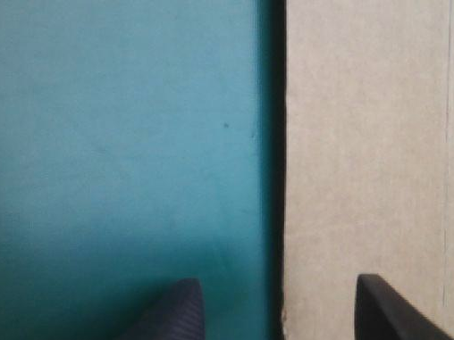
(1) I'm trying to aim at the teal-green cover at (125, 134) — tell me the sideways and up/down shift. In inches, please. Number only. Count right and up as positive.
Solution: (-1.5, +1.8)
